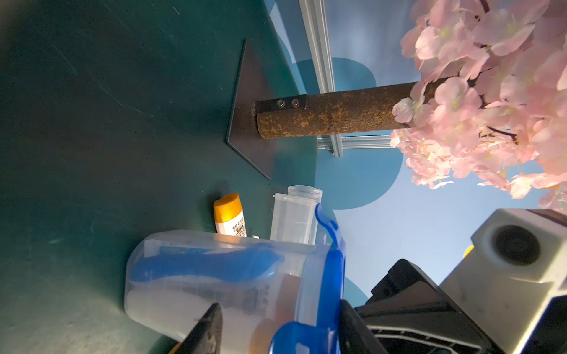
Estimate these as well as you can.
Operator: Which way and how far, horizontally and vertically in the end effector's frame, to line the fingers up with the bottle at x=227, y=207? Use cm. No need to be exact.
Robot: Left 6cm and down 2cm.
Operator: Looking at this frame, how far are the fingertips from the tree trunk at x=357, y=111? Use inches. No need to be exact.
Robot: 9in.
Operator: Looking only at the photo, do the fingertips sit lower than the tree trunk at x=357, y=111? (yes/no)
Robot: Yes.
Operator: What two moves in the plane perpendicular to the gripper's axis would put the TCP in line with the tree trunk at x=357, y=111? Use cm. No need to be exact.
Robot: Right 9cm and up 6cm.
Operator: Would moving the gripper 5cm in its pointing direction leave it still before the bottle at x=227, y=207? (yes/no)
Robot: Yes.
